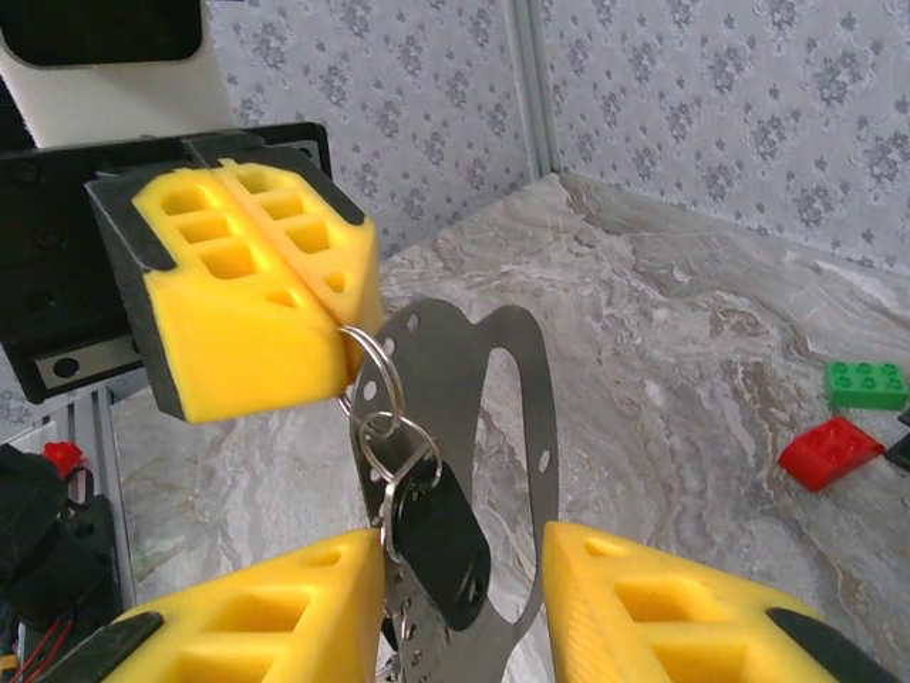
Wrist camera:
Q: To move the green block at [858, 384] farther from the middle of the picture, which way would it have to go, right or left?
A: Right
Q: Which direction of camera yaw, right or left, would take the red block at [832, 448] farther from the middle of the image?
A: Left
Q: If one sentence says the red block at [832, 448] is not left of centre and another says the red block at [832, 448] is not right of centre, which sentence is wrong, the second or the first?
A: The second
